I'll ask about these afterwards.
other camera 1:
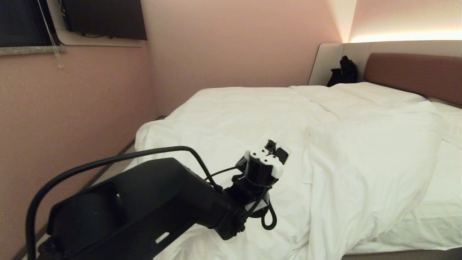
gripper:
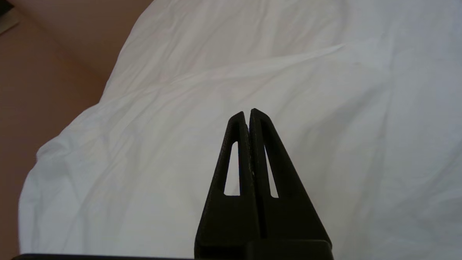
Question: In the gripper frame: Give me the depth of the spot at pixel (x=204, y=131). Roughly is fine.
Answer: 0.25 m

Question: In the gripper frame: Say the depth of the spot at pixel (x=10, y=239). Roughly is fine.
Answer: 1.08 m

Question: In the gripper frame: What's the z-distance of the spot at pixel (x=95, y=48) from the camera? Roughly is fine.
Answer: 2.23 m

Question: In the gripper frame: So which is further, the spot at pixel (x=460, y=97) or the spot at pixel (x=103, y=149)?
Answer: the spot at pixel (x=103, y=149)

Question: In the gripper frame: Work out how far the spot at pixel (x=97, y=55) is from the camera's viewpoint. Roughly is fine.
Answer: 2.27 m

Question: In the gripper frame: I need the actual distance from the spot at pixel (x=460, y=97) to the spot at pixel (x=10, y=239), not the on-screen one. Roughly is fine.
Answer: 1.53 m

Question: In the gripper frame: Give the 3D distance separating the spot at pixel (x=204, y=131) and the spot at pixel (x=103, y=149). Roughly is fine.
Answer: 0.16 m

